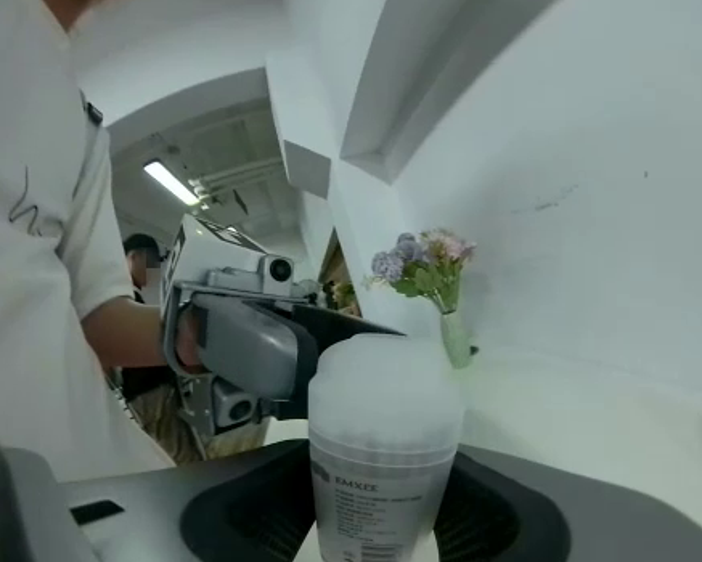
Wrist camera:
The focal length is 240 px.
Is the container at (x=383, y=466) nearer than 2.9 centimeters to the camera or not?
no
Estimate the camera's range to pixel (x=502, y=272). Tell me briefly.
Pixel (x=502, y=272) appears at a camera distance of 48.7 centimeters.
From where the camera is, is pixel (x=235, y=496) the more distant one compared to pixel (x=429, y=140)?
no
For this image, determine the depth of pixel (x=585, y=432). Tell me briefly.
The z-distance from the camera to pixel (x=585, y=432) is 18.0 centimeters.
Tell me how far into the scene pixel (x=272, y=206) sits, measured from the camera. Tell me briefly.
Relative to the camera, pixel (x=272, y=206) sits at a depth of 508.8 centimeters.
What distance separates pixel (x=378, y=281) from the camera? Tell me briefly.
Pixel (x=378, y=281) has a depth from the camera of 47.2 centimeters.
